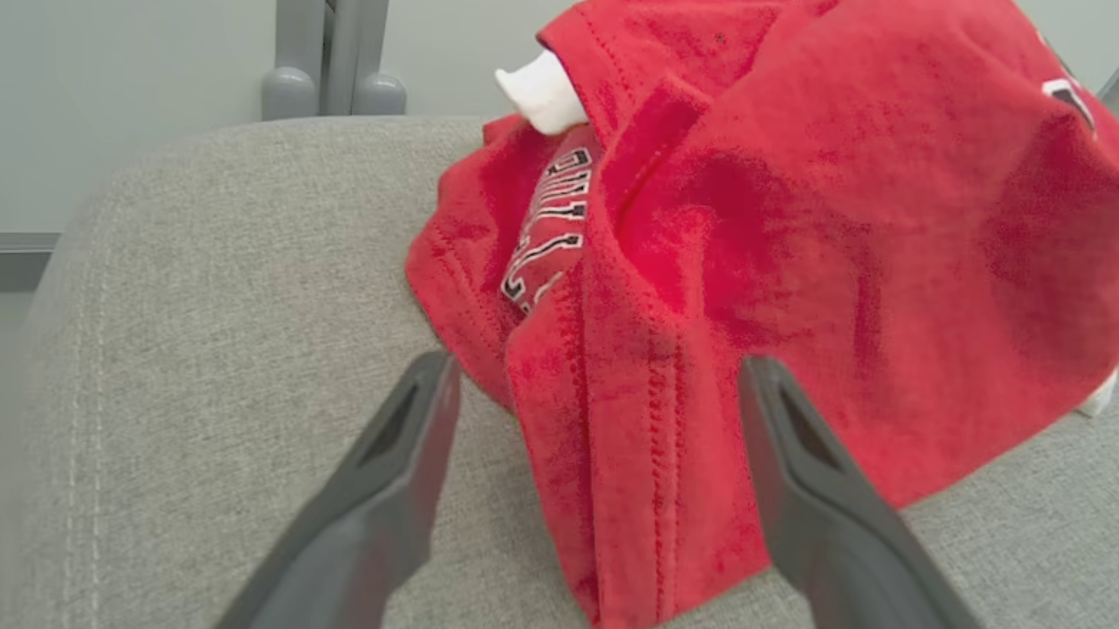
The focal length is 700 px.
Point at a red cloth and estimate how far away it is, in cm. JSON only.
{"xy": [888, 214], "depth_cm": 13.4}
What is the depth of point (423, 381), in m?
0.098
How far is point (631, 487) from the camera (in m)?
0.131
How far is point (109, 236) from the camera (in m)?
0.242
